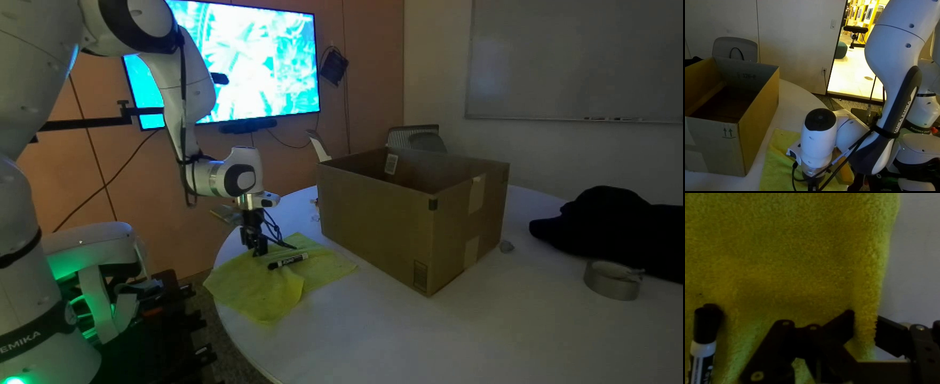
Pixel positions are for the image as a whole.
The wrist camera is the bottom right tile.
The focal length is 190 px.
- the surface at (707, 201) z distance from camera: 5.5 in
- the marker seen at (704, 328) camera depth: 5.9 in
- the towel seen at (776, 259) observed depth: 5.9 in
